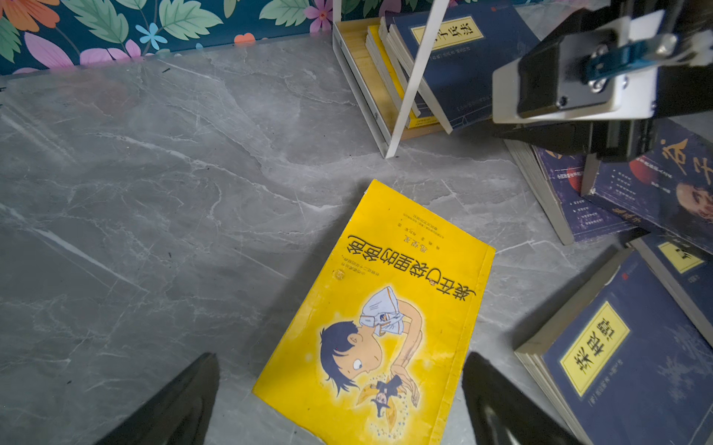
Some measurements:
Q1. With x increasing to the right across the image, is the x-coordinate of the yellow cartoon-cover book near <360, 376> less than that of the yellow label near <605, 332>?
A1. yes

Q2. Taking the top-left corner as the origin, which would have the maximum y pixel coordinate, the navy book near <637, 193> or the yellow cartoon-cover book near <360, 376>?
A2. the yellow cartoon-cover book

Q3. Reading the objects left to right like words in a sentence, does the yellow cartoon-cover book near <360, 376> come before or after the navy book near <637, 193>?
A3. before

Q4. Would cropping away the right half of the photo leave the yellow label near <605, 332> in it?
A4. no

